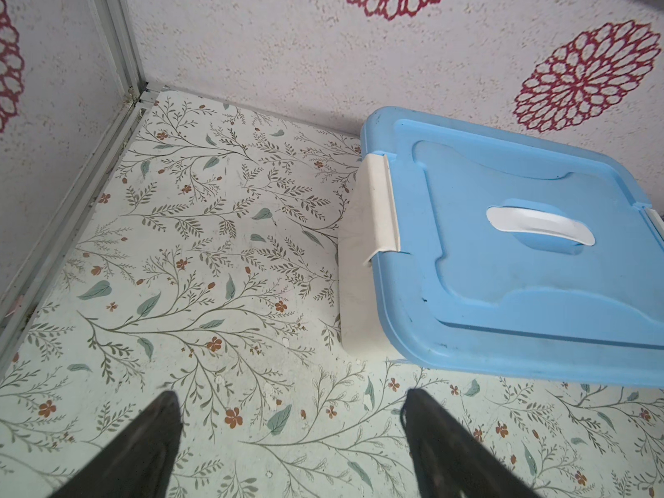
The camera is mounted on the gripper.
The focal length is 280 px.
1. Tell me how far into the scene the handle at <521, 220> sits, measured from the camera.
approximately 25.1cm
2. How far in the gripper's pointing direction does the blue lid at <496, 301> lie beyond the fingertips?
approximately 10.7cm
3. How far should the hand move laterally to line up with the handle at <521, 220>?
right: 20.6cm
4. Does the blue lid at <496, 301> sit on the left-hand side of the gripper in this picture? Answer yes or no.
no
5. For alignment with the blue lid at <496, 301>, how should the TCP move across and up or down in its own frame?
right: 15.2cm, then down: 4.1cm
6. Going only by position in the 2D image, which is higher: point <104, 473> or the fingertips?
the fingertips
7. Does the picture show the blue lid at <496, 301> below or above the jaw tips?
above
